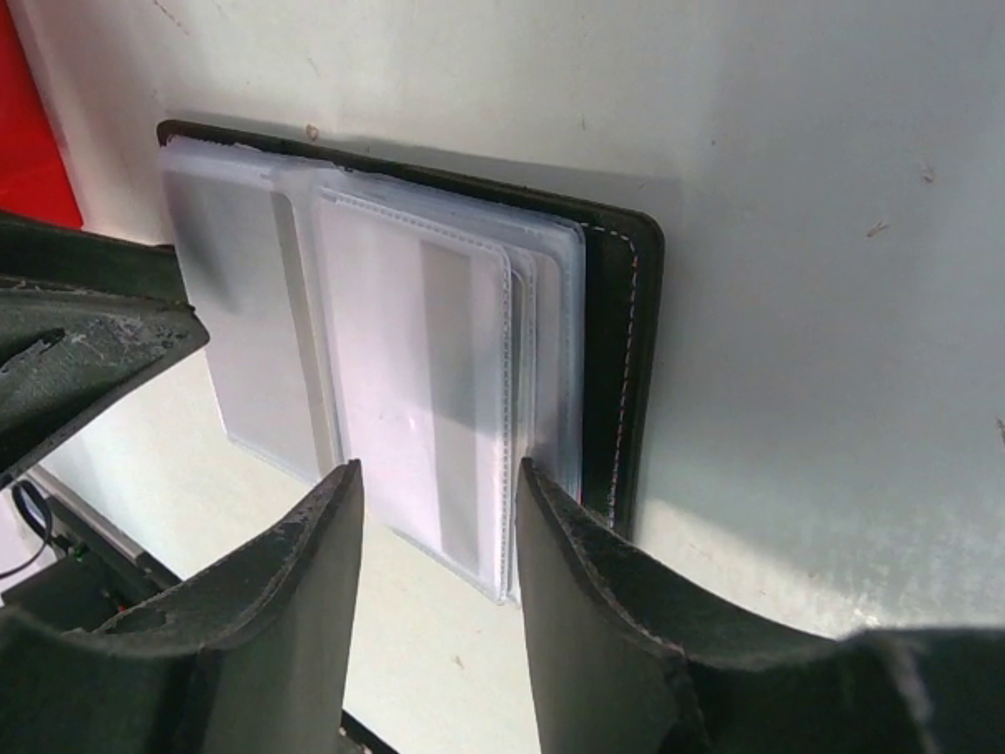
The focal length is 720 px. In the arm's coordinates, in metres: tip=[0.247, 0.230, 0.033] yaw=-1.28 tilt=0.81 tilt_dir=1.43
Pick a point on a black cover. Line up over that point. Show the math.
Black cover: at (616, 335)
Spot straight below the gripper: (477, 454)
Error right in the picture: about 0.026 m
Error up in the picture: about 0.037 m
Picture right, in the arm's axes = (cos(yaw), sin(yaw)) = (cos(-1.28), sin(-1.28)) = (0.287, -0.958)
Picture up, in the arm's axes = (-sin(yaw), cos(yaw)) = (0.958, 0.287)
Move = error right * picture right + error up * picture up = 0.026 * (0.287, -0.958) + 0.037 * (0.958, 0.287) = (0.043, -0.014) m
Goal = tip + move = (0.247, 0.230) + (0.043, -0.014) = (0.290, 0.216) m
Distance to move = sqrt(0.043^2 + (-0.014)^2) = 0.045 m
Lined up before moving (within 0.02 m)? 0.045 >= 0.02, so no
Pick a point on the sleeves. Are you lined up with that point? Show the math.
Sleeves: at (425, 385)
Spot straight below the gripper: (477, 454)
Error right in the picture: about -0.015 m
Error up in the picture: about 0.012 m
Picture right, in the arm's axes = (cos(yaw), sin(yaw)) = (cos(-1.28), sin(-1.28)) = (0.287, -0.958)
Picture up, in the arm's axes = (-sin(yaw), cos(yaw)) = (0.958, 0.287)
Move = error right * picture right + error up * picture up = -0.015 * (0.287, -0.958) + 0.012 * (0.958, 0.287) = (0.007, 0.018) m
Goal = tip + move = (0.247, 0.230) + (0.007, 0.018) = (0.254, 0.248) m
Distance to move = sqrt(0.007^2 + 0.018^2) = 0.019 m
Lined up (within 0.02 m)? 0.019 < 0.02, so yes
